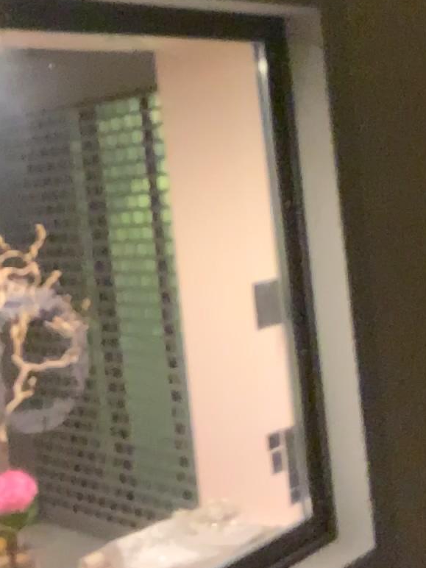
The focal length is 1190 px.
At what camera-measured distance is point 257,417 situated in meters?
3.98

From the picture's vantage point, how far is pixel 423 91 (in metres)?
4.19

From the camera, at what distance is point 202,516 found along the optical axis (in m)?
3.96

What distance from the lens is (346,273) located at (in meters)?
3.79

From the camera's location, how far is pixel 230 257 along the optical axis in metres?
3.98

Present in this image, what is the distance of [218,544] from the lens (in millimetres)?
3571

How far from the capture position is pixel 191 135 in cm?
403

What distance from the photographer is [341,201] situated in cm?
376

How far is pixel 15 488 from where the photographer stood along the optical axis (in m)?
3.15
